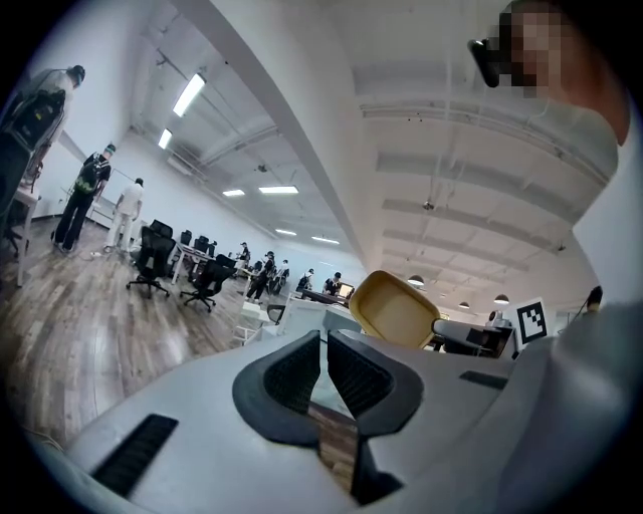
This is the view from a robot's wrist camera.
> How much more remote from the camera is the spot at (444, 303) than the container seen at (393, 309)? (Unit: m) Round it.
Looks like 5.2 m.
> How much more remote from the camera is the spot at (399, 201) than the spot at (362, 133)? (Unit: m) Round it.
Looks like 2.0 m.
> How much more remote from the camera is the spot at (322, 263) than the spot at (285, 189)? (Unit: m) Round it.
Looks like 3.3 m.
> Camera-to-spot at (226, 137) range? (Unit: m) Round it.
I'd say 2.7 m.
